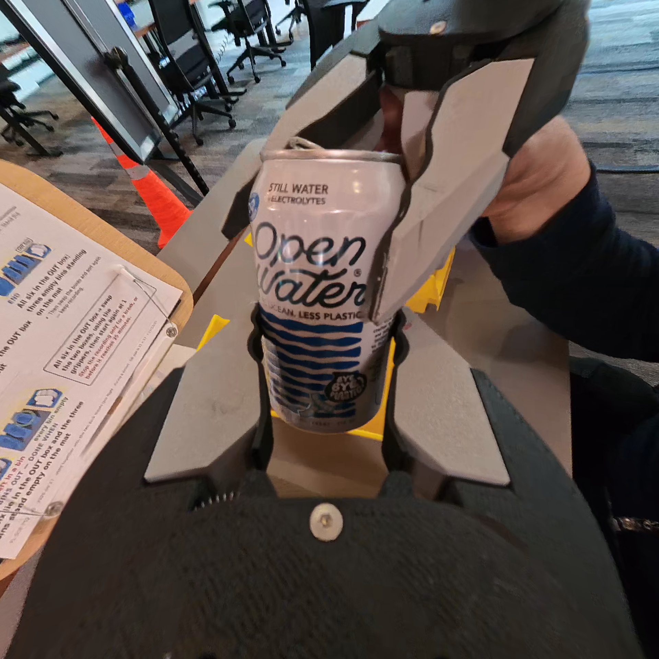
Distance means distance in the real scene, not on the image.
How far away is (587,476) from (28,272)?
734 millimetres

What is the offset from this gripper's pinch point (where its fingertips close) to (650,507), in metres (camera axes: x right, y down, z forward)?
(0.362, 0.216, 0.159)

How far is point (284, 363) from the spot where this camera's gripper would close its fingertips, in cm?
4.9

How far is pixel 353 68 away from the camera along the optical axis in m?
0.124

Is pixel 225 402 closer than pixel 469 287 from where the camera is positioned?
Yes

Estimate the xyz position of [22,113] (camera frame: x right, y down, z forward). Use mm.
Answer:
(-3925, -2758, 3535)

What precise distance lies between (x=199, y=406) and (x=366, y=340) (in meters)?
0.062

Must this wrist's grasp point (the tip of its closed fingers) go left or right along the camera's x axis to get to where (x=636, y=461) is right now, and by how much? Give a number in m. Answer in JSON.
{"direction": "right", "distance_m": 0.388}

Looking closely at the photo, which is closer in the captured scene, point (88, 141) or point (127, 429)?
point (127, 429)

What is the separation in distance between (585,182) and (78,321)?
454mm

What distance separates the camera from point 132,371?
0.310m

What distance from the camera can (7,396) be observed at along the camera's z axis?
247 mm

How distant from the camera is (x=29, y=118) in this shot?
3478mm

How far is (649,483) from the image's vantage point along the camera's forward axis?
1.053ft

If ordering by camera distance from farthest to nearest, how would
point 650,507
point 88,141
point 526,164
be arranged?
1. point 88,141
2. point 650,507
3. point 526,164

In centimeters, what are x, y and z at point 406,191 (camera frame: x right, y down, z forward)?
(2.6, -4.6, 9.3)

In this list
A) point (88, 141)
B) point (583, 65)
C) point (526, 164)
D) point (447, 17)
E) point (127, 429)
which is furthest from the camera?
point (88, 141)

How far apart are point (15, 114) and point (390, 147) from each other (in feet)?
18.811

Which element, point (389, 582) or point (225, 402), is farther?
point (225, 402)

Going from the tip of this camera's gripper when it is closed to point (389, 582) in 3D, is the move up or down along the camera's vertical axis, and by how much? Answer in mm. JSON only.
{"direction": "down", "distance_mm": 54}

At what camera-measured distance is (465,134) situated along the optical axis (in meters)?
0.091

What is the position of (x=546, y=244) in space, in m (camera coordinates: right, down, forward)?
(0.173, -0.068, 0.221)

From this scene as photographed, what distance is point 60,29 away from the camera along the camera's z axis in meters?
0.508

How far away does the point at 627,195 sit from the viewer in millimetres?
1393

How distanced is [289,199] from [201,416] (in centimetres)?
6.9

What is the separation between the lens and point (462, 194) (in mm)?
86

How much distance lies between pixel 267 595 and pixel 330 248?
82 mm
